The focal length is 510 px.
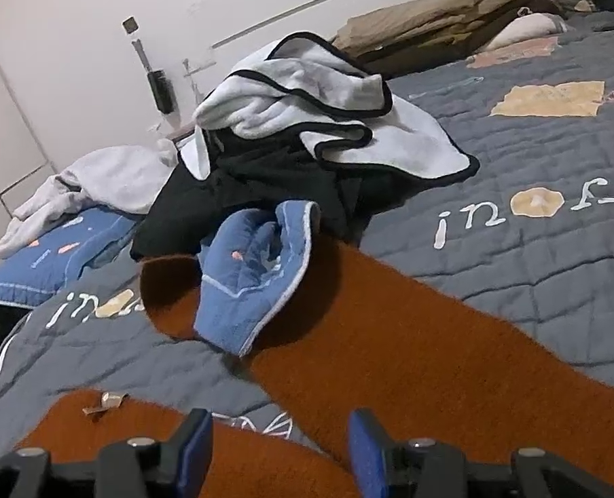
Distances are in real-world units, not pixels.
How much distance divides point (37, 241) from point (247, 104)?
2.375 feet

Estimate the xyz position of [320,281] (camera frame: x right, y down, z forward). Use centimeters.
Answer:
(1.2, 3.0, 46.1)

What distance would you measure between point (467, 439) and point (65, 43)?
2.37 m

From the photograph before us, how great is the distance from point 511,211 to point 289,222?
225 millimetres

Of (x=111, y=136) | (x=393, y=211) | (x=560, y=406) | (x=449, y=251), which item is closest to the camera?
(x=560, y=406)

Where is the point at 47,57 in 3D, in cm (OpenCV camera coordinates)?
(-120.6, -94.4, 205.3)

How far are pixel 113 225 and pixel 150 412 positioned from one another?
2.564ft

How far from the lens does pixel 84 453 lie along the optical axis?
37.2 centimetres

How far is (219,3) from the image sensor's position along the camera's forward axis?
5.691 feet

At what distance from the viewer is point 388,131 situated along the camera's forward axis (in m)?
0.65

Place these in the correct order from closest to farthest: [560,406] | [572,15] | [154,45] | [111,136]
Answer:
[560,406]
[572,15]
[154,45]
[111,136]

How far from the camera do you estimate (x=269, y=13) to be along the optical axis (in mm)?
1715

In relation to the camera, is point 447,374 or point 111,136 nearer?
point 447,374

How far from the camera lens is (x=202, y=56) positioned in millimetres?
1894

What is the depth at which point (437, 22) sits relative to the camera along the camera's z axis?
1.29 meters

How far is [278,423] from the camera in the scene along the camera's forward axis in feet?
1.13

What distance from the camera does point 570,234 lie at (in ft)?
1.34

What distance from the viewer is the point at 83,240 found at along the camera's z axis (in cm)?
101.5

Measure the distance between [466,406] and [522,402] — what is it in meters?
0.04

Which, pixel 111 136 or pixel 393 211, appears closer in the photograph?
pixel 393 211

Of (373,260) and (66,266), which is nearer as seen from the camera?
(373,260)

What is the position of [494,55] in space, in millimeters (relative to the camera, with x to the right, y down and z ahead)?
(500, -526, 1219)

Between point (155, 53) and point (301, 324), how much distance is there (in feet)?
6.21
